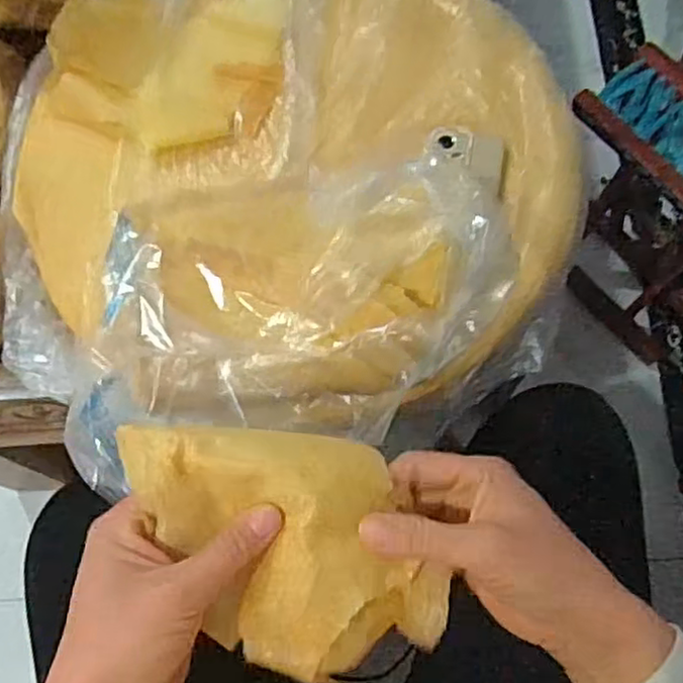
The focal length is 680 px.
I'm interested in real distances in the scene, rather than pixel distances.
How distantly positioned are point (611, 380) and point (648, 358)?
0.241 ft

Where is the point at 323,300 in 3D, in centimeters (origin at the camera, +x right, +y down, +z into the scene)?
(-1.3, -3.0, 54.0)

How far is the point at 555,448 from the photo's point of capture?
0.65 meters

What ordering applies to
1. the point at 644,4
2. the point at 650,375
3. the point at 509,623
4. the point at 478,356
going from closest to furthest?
the point at 509,623 < the point at 478,356 < the point at 650,375 < the point at 644,4

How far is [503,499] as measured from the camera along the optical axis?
14.52 inches

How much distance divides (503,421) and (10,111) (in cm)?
57.7

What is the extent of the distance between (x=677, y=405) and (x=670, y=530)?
21.2 cm

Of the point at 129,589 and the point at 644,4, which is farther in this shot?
the point at 644,4

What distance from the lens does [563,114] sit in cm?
67.5

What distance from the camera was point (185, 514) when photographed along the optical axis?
0.35 metres

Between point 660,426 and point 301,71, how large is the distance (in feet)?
2.68

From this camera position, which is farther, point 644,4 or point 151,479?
point 644,4

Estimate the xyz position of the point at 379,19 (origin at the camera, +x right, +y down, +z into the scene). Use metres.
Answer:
(0.040, -0.325, 0.740)

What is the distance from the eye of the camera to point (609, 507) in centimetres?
61.1

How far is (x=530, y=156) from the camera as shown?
0.67m

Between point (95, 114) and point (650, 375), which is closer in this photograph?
point (95, 114)

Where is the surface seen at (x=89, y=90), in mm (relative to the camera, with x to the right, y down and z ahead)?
(-243, -239, 706)

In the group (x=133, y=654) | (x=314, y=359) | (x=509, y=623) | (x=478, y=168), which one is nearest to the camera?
(x=133, y=654)

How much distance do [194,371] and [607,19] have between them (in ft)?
4.41

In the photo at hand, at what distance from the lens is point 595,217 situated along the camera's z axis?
1.16m

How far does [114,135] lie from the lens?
69.2 cm

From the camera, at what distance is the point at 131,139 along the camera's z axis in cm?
69.1

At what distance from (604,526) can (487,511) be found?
30.3 centimetres
